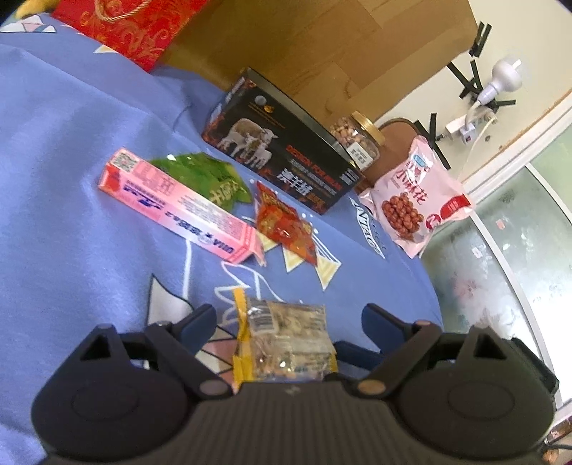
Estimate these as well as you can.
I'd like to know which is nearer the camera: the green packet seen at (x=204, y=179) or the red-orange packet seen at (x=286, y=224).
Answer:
For the green packet seen at (x=204, y=179) versus the red-orange packet seen at (x=286, y=224), closer to the camera is the green packet.
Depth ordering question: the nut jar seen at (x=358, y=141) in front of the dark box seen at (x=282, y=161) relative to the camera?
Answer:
Nope
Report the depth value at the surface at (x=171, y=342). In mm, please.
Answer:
The camera is separated from the surface at (x=171, y=342) by 81 mm.
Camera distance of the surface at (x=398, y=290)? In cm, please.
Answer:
From the viewpoint of this photo, the surface at (x=398, y=290) is 43.3 cm away.
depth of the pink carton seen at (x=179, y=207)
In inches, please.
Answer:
Seen from the camera, the pink carton seen at (x=179, y=207) lies at a depth of 6.1 in.
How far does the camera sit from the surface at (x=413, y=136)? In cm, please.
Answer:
Seen from the camera, the surface at (x=413, y=136) lies at a depth of 54.9 cm.
